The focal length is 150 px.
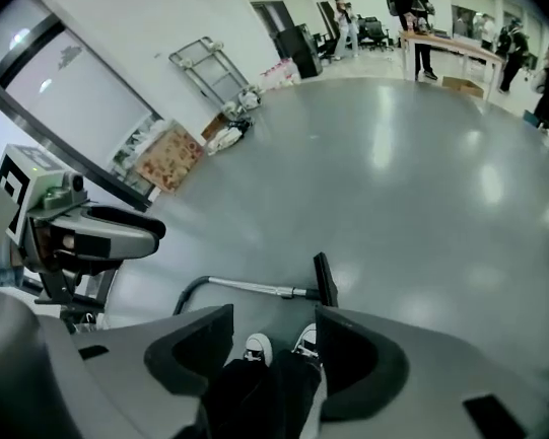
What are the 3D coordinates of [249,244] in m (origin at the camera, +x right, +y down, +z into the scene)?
(-0.118, 0.118, 0.695)

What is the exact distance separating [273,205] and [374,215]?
452 mm

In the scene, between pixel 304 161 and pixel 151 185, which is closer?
pixel 304 161

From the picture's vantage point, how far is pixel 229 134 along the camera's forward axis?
1288 millimetres

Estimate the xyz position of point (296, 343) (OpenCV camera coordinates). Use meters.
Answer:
(0.077, 0.410, 0.412)

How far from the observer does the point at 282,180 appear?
81.5cm

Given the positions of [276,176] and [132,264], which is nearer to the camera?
[276,176]

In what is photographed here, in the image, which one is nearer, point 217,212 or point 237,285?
point 237,285

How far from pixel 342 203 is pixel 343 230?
125mm

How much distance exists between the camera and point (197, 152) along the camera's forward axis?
5.032 feet

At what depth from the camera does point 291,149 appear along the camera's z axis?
3.053 ft

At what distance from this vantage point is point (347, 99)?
40.17 inches

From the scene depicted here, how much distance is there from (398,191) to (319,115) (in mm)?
864

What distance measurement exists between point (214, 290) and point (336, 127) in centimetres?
117.5

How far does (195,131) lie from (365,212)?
1.957 meters

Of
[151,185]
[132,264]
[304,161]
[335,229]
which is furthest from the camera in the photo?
[151,185]

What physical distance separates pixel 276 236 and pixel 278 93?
1.989m

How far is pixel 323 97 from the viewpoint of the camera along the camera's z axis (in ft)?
3.872

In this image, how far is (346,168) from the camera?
0.682 metres

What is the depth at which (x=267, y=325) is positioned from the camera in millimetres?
481

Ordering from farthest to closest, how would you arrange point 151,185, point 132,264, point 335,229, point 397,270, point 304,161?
point 151,185 → point 132,264 → point 304,161 → point 335,229 → point 397,270

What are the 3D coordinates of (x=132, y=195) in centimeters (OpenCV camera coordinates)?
(-161.7, -31.4, 136.7)

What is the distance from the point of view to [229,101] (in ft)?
5.121
